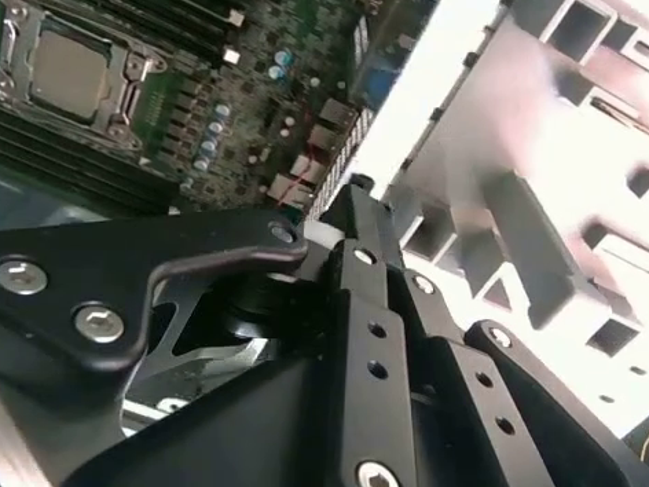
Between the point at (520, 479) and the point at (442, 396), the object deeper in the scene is the point at (442, 396).
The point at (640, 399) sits 0.490 m from the camera.
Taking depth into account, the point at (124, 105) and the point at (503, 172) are 0.251 m apart.
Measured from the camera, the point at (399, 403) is 0.081 m away.
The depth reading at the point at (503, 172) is 0.370 m.
